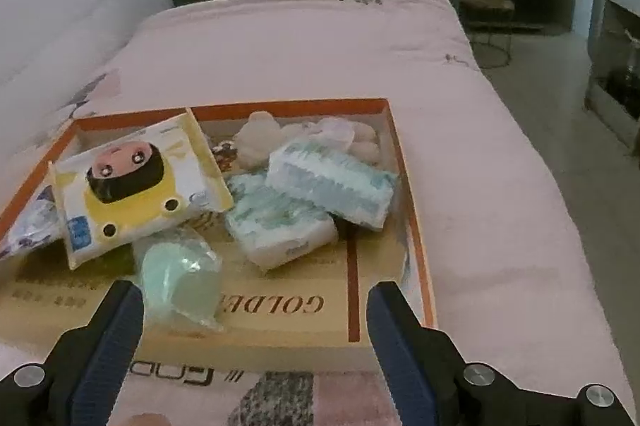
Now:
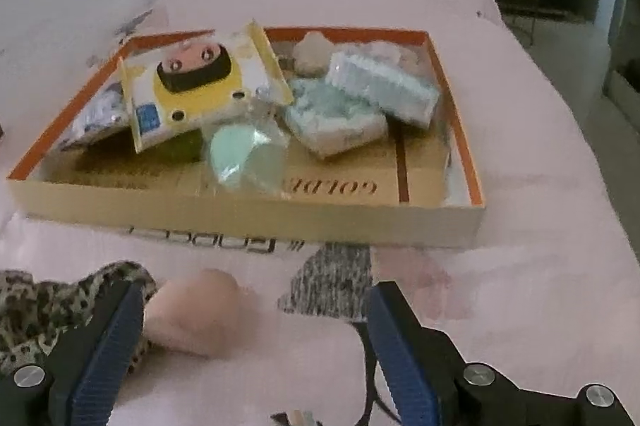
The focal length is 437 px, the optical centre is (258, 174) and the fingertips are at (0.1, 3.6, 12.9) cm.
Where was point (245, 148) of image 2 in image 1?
[174, 277]
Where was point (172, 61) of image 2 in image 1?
[102, 166]
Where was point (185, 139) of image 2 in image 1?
[120, 254]
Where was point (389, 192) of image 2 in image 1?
[337, 308]
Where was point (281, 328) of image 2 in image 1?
out of view
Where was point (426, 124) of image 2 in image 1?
[379, 226]
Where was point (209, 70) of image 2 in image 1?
[141, 175]
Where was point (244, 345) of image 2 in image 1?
out of view
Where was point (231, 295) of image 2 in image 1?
out of view
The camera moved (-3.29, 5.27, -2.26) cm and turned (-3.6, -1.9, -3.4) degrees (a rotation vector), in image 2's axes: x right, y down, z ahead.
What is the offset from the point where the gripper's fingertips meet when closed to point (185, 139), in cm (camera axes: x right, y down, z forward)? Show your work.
Match in image 1: (120, 254)
Lens distortion: small
Without the rotation = (120, 254) rotated by (3.6, 1.9, 3.4) degrees = (133, 218)
Parallax in y = 218 − 139 = 79 px
Pixels from centre = 218 − 174 = 44 px
Depth = (focal length × move down − pixels from centre × move ahead) ÷ parallax = (437 × 5.27 − 44 × (-2.26)) ÷ 79 = (2302.99 − (-99.44)) ÷ 79 = 2402.43 ÷ 79 = 30.4 cm
Right of the camera = (x − centre x) × depth ÷ focal length = (185 − 258) × 30.4 ÷ 437 = -5.1 cm
Down from the camera = (y − centre y) × depth ÷ focal length = (139 − 174) × 30.4 ÷ 437 = -2.4 cm
From the fingertips = (right, down, depth) − fingertips = (-5.1, -2.4, 30.4) − (0.1, 3.6, 12.9) = (-5.2, -6.0, 17.5) cm
Between the fingers? no
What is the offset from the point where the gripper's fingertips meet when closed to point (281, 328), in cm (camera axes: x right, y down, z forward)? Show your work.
Match in image 1: out of view, so can't triangulate
Depth by eye ≈ 20.4 cm
Right of the camera ≈ 1.1 cm
Down from the camera ≈ 7.5 cm
From the fingertips = (right, down, depth) − fingertips = (1.1, 7.5, 20.4) − (0.1, 3.6, 12.9) = (1.0, 3.9, 7.5) cm
Between the fingers? no
